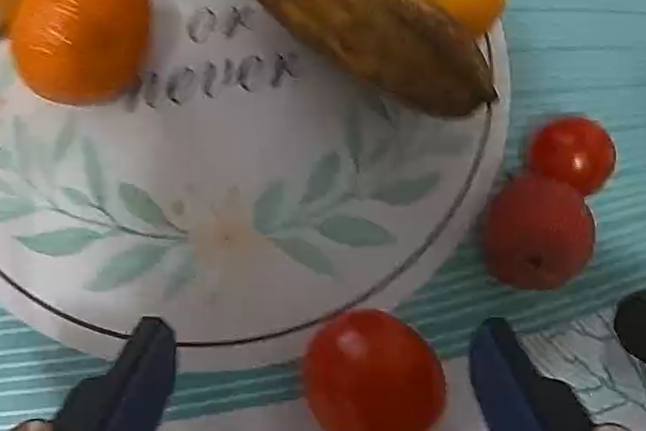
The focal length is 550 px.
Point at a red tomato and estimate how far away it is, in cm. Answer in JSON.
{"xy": [375, 391], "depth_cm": 11.8}
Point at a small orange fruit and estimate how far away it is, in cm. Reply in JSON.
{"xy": [79, 34], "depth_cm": 12.0}
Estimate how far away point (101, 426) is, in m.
0.08
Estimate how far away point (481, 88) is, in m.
0.13
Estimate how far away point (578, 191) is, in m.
0.14
